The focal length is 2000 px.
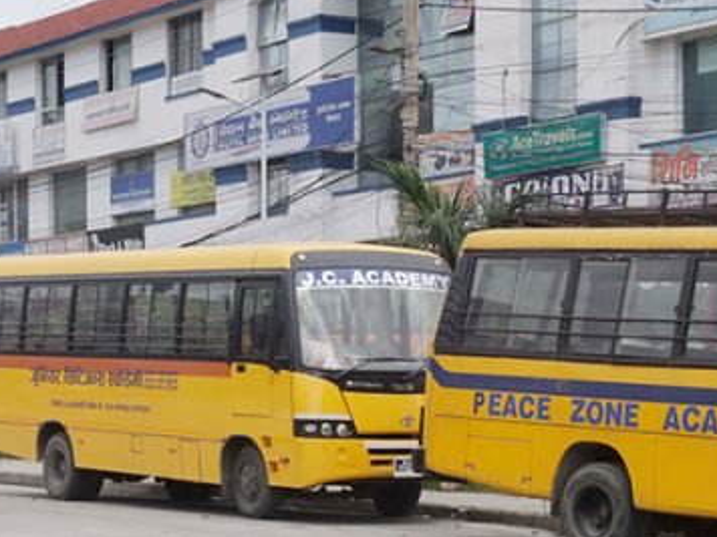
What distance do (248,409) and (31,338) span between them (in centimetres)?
514

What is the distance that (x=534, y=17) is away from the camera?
3607 cm

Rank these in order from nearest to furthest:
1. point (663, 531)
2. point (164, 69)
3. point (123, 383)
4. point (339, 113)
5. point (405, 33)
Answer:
point (663, 531), point (123, 383), point (405, 33), point (339, 113), point (164, 69)

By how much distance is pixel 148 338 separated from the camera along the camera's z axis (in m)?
23.3

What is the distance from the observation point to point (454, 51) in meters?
38.5

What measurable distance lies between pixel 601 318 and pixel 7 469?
16436 mm

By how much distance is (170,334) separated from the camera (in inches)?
903

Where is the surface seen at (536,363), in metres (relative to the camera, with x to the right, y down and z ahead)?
(1.58, 0.84, 17.74)

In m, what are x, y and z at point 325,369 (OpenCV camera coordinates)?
(-0.35, 1.05, 20.75)

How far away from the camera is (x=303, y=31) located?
42.1 meters

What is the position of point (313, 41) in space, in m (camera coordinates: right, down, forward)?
(-0.95, -4.74, 41.75)

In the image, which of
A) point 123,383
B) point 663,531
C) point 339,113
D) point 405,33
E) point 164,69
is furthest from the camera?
point 164,69

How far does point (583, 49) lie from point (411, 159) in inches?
315

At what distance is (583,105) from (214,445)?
14235mm

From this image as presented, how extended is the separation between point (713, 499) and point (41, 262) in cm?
1184

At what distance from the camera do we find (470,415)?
18273 millimetres

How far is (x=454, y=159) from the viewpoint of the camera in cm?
3760

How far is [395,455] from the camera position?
2090 cm

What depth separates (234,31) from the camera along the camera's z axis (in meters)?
44.2

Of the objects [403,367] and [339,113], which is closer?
[403,367]

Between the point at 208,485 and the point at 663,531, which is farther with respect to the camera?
the point at 208,485

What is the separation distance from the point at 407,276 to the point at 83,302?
4998 millimetres

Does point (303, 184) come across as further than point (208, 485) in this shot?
Yes
